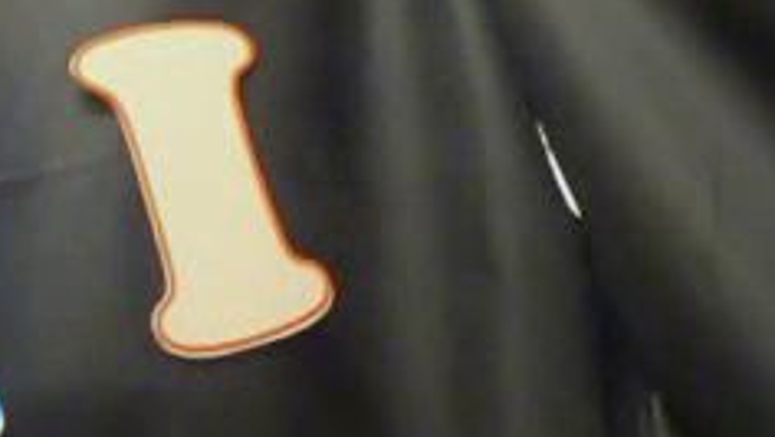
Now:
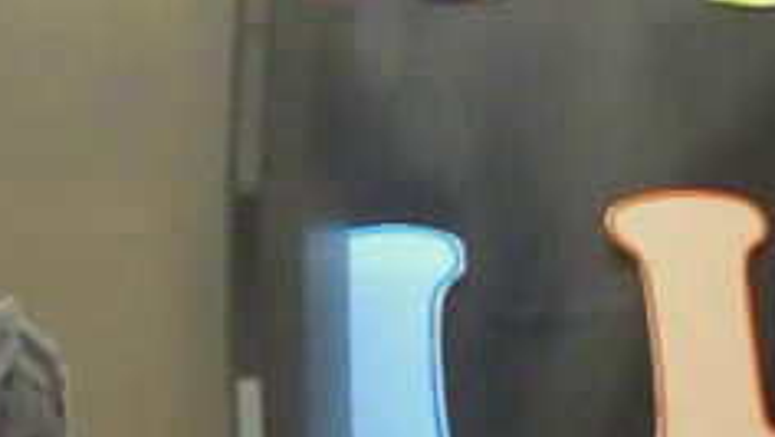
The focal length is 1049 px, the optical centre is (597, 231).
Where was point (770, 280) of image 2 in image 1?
[265, 104]
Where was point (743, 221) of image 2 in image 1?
[226, 48]
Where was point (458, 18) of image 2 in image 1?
out of view
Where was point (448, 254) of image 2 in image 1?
out of view
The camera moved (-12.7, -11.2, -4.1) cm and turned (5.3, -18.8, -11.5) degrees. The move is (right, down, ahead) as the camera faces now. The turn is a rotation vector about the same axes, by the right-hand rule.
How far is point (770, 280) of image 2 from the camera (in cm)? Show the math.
In image 1: (265, 104)
Lens distortion: too large to triangulate
Depth ≈ 93.8 cm
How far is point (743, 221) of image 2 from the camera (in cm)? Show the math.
In image 1: (226, 48)
Lens distortion: too large to triangulate
Depth ≈ 93.7 cm
